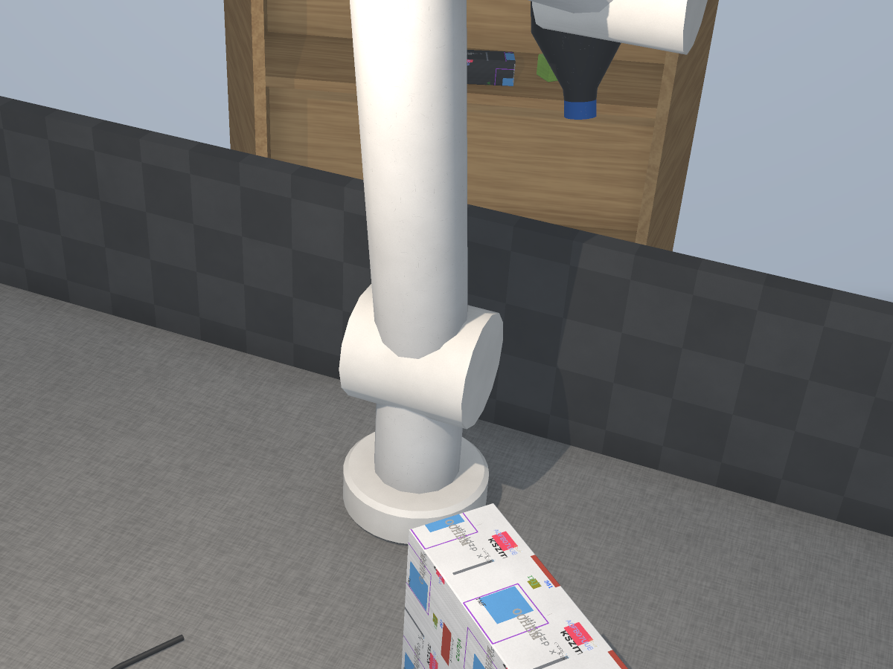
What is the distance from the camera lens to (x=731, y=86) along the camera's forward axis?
280.1cm

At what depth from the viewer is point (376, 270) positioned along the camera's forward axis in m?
0.823

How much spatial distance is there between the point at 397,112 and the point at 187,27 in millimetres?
2259

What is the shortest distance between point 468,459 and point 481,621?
1.083 feet

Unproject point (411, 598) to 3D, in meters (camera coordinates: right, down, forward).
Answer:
(-0.021, 0.162, 0.731)

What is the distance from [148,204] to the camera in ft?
3.607

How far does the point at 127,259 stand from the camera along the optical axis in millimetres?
1143

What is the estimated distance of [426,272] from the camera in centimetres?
80.6

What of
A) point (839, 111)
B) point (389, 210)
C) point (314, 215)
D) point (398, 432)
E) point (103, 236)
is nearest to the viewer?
point (389, 210)

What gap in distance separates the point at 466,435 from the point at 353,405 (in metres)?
0.110

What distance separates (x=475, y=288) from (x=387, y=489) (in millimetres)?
190

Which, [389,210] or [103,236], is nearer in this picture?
[389,210]

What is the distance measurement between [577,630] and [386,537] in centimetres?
30.8

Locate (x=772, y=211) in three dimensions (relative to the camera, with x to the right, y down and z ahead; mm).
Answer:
(811, -306, 2968)

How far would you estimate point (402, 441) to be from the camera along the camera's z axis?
0.911 metres

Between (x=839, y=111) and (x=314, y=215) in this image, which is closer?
(x=314, y=215)

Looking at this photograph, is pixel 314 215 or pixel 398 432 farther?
pixel 314 215

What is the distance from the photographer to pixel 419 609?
72.4 centimetres

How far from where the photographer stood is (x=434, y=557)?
2.267ft

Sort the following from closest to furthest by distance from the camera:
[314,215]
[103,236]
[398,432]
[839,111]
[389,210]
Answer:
[389,210] → [398,432] → [314,215] → [103,236] → [839,111]

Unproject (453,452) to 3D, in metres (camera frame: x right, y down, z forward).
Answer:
(0.006, 0.092, 0.933)

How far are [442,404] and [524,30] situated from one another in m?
1.128

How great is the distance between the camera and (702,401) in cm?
98.2
